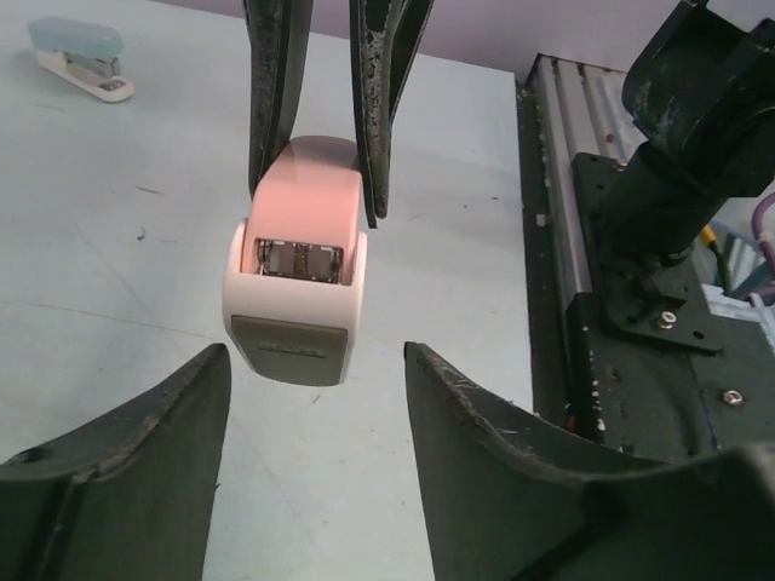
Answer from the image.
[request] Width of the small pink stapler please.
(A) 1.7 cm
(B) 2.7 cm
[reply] B
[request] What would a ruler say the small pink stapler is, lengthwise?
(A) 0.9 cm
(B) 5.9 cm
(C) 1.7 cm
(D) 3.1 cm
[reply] B
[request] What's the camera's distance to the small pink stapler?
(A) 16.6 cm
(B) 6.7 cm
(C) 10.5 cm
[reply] C
